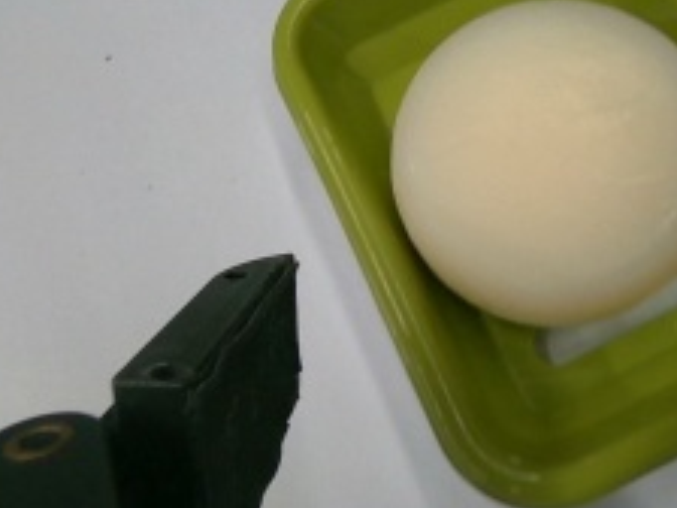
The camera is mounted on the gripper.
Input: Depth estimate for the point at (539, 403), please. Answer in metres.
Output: 0.144 metres.
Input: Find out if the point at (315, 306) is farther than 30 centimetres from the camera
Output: No.
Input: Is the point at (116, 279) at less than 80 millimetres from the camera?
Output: No.
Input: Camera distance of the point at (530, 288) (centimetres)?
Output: 12.0 centimetres.
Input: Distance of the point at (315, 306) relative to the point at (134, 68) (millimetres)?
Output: 95 millimetres.
